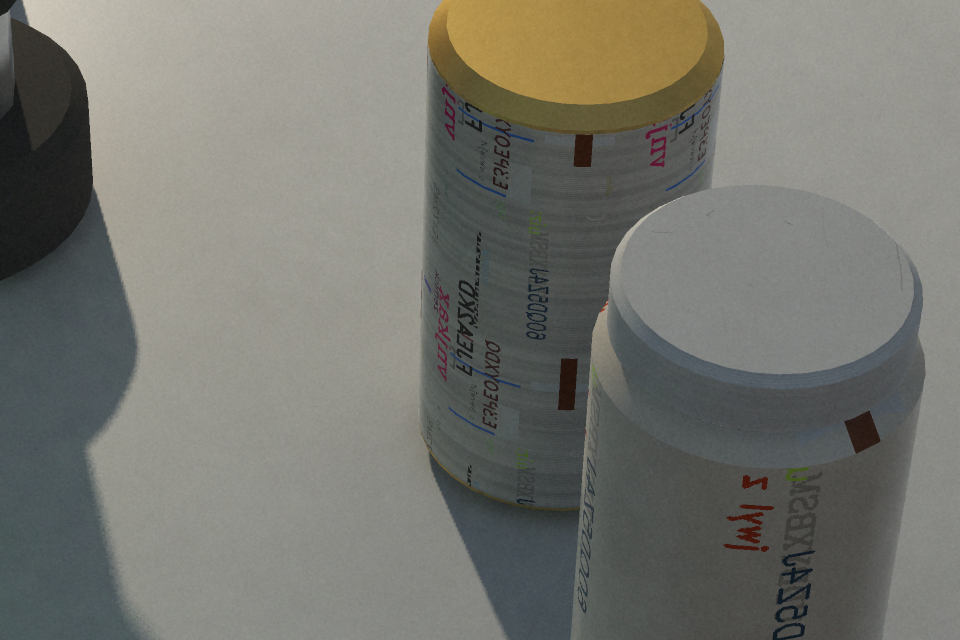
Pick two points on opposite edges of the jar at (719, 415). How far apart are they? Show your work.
Real size ~ 6.5 cm
Edges: (587, 406), (915, 430)
Size in pixels = sqrt((915 - 587)**2 + (430 - 406)**2) = 329 px
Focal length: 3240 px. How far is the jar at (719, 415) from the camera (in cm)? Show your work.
Distance = focal length * real size / size in pixels = 3240 * 6.5 / 329 = 64.0 cm
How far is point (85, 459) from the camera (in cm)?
78.5
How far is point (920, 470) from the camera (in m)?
0.79
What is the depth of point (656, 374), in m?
0.62
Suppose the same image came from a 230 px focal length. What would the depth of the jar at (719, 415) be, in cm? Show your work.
Distance = focal length * real size / size in pixels = 230 * 6.5 / 329 = 4.5 cm
